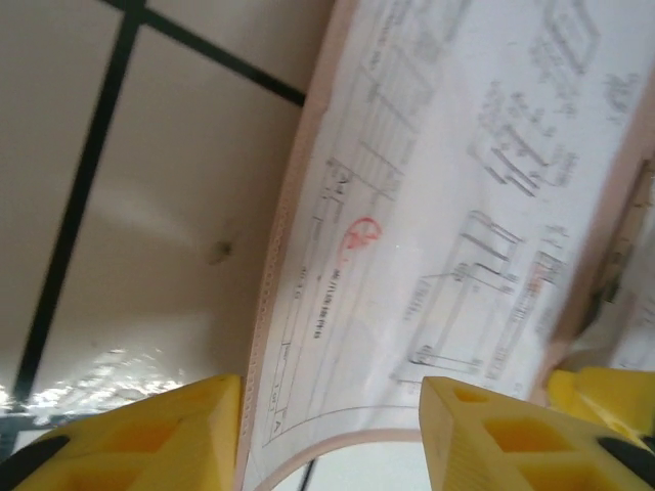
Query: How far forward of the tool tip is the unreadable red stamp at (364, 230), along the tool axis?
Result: 6.0 centimetres.
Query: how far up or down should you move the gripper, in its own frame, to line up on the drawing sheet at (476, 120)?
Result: Up 4.7 centimetres.
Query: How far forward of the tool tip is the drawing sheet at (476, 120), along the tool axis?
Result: 9.7 centimetres.
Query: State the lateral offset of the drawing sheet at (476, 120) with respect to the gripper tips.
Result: Right 5.8 centimetres.
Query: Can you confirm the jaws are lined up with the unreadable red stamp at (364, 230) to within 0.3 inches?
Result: No.
